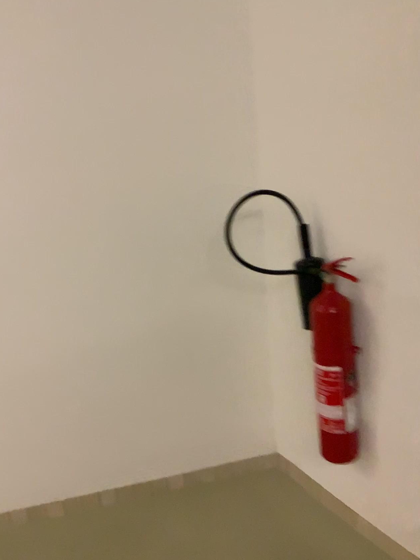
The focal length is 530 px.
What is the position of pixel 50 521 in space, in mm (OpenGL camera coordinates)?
(-660, -1002, -2187)

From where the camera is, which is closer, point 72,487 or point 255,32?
point 255,32

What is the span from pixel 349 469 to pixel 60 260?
4.47 feet

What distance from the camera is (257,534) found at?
6.69 ft

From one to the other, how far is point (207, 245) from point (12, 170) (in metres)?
0.79

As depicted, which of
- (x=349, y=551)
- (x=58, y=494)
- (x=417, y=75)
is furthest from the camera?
(x=58, y=494)

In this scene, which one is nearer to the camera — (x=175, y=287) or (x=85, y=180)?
(x=85, y=180)

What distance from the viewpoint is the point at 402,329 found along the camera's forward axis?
65.0 inches

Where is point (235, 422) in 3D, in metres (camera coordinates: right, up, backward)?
(0.11, -0.64, -2.38)

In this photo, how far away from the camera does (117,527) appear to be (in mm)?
2139

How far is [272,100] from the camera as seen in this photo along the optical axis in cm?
202

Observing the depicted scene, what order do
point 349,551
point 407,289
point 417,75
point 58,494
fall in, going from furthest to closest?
point 58,494, point 349,551, point 407,289, point 417,75

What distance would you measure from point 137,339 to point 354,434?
0.92m

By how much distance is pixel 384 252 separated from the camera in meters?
1.66

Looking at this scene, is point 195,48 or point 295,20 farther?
point 195,48

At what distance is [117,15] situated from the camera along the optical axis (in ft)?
6.35

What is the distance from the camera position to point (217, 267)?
2221 mm

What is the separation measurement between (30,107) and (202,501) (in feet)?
5.61

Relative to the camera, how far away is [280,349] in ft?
7.30

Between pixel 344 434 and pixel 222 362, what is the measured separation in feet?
2.18

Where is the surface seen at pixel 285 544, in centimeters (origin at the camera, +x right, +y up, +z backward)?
(28, -98, -197)

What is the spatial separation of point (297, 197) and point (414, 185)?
0.54 meters

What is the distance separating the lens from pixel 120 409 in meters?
2.24
